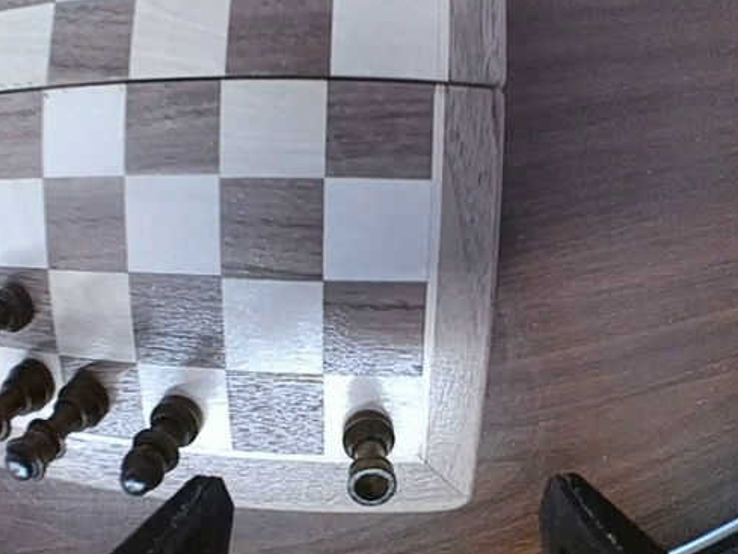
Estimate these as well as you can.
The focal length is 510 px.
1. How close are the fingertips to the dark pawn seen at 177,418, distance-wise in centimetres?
7.9
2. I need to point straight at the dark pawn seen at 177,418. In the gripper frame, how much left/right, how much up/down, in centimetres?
6.3 left, 2.1 down
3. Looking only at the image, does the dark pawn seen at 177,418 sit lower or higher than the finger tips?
higher
